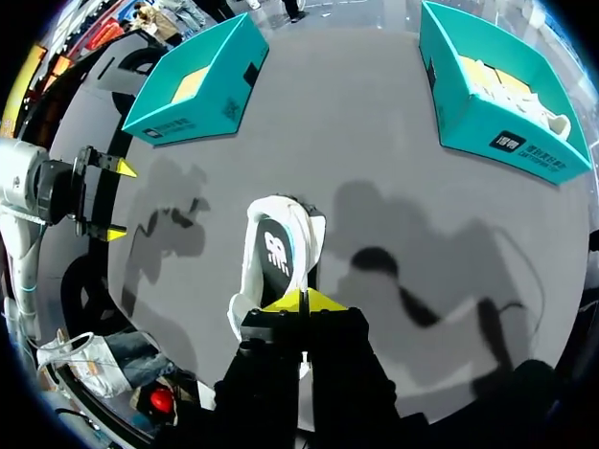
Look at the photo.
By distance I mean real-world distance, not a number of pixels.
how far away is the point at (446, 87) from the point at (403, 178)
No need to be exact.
7 inches.
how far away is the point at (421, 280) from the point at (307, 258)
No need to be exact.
7 inches.
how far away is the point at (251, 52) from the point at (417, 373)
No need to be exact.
29 inches.
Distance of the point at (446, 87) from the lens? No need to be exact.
8 inches.
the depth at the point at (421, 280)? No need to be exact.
10 inches.
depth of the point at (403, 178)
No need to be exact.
11 inches.
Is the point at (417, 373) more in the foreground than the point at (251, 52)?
Yes.
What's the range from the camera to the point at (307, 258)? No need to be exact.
9 inches.
